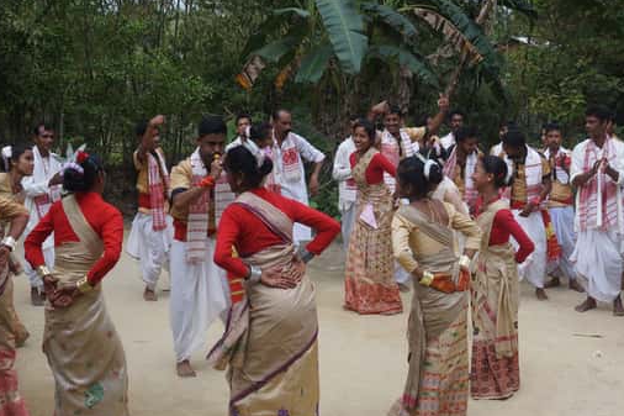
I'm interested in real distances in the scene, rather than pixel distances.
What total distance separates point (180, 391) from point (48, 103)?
7849 mm

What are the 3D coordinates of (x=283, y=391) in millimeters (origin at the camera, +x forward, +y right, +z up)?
(4296, -146, -934)

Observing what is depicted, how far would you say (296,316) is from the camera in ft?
14.0

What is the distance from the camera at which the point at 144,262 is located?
8375 millimetres

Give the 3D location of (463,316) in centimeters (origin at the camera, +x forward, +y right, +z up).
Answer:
(483, 87, -63)

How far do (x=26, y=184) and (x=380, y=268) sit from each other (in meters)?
3.36

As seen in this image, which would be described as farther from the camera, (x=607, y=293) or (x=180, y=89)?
(x=180, y=89)

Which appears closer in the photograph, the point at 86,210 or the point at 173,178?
the point at 86,210

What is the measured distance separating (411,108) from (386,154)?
5947mm

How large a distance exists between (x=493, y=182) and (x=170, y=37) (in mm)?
9287

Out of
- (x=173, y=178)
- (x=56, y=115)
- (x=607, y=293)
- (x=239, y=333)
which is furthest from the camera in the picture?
(x=56, y=115)

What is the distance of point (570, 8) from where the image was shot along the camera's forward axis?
13.9 m

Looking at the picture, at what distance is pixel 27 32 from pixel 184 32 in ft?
9.99

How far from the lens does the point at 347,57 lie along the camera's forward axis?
914cm

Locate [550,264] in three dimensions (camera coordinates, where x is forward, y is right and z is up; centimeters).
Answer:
(881, 253, -60)

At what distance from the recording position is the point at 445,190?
497cm

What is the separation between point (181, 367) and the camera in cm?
613

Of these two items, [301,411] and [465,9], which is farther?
[465,9]

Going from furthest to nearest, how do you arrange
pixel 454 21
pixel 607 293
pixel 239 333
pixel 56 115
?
pixel 56 115
pixel 454 21
pixel 607 293
pixel 239 333

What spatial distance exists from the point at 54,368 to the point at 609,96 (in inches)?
506

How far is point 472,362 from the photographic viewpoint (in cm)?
556

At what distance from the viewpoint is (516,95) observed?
599 inches

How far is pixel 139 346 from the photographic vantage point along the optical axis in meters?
6.86
